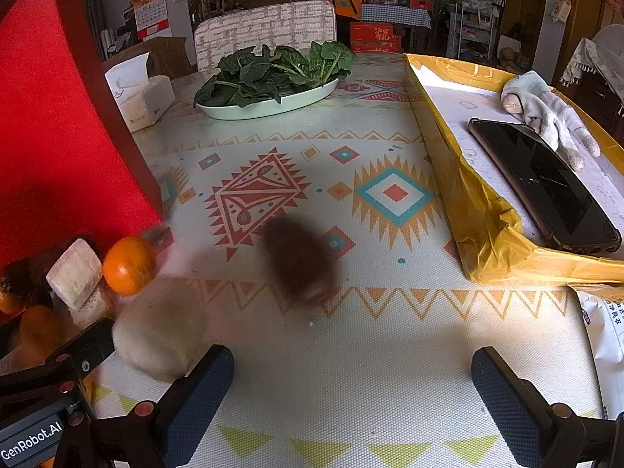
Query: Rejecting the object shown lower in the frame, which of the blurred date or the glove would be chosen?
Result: the glove
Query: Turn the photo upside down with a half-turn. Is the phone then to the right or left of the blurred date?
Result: left
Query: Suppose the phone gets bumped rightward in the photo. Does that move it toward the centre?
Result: no
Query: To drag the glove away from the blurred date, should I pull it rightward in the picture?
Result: yes
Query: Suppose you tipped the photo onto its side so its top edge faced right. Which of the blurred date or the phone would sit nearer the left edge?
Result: the blurred date
